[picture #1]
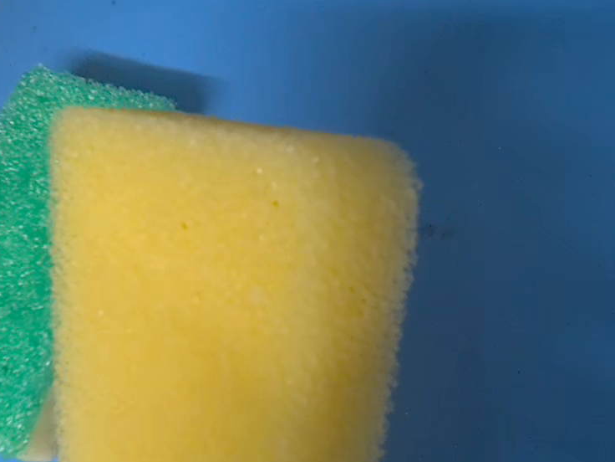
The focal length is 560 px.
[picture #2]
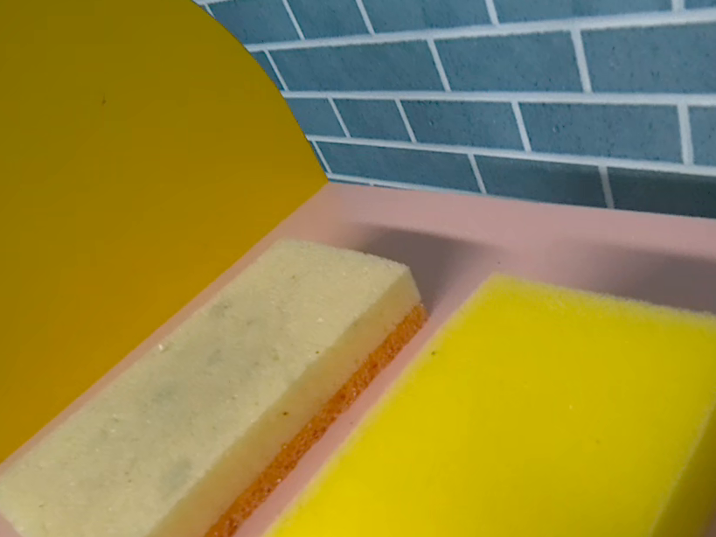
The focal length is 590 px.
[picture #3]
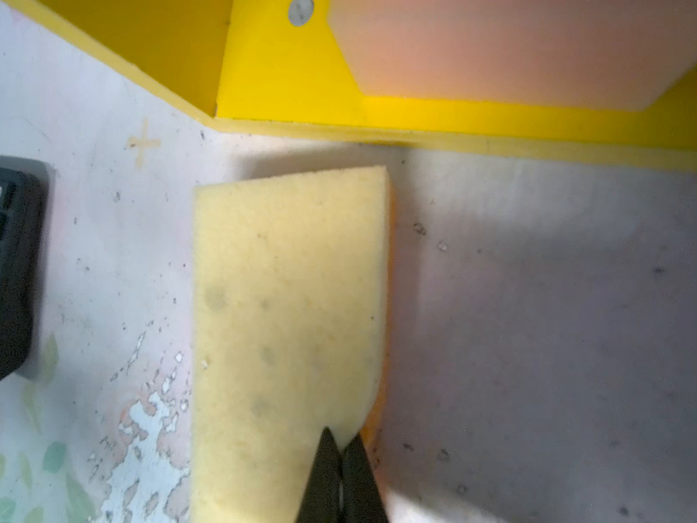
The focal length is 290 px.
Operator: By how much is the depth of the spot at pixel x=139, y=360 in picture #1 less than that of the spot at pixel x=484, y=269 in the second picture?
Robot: 0.115m
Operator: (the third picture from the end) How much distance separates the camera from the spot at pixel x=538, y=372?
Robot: 0.157m
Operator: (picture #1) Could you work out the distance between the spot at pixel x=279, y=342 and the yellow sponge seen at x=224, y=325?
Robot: 0.009m
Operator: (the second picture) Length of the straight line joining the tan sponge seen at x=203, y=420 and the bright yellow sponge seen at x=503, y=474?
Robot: 0.102m
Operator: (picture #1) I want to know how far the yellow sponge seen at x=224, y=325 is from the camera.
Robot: 0.088m
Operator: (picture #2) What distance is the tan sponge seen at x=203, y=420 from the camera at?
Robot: 0.179m
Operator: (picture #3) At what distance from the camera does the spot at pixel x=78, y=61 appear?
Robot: 0.161m
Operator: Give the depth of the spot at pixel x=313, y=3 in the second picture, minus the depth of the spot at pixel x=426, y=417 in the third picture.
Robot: 0.425m
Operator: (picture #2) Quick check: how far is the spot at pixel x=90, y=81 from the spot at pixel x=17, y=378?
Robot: 0.104m
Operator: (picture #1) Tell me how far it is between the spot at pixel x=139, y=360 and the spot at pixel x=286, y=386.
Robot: 0.028m
